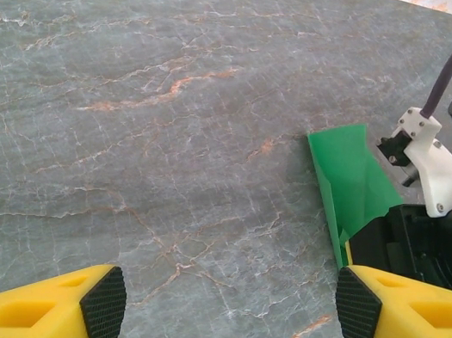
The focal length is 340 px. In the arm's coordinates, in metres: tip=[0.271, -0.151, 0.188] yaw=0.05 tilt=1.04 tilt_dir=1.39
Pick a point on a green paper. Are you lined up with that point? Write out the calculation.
Green paper: at (357, 192)
Where the gripper would land if lowered vertically: (144, 330)
Gap right in the picture ≈ 0.196 m
Gap up in the picture ≈ 0.128 m
Picture right, in the arm's axes = (cos(yaw), sin(yaw)) = (cos(0.05), sin(0.05)) = (0.999, 0.050)
Picture up, in the arm's axes = (-sin(yaw), cos(yaw)) = (-0.050, 0.999)
Move = gap right * picture right + gap up * picture up = 0.196 * (0.999, 0.050) + 0.128 * (-0.050, 0.999) = (0.189, 0.138) m
Target = tip + move = (0.271, -0.151) + (0.189, 0.138) = (0.460, -0.013) m
Length of the move = sqrt(0.189^2 + 0.138^2) = 0.234 m
Lined up (within 0.02 m)? 0.234 >= 0.02, so no
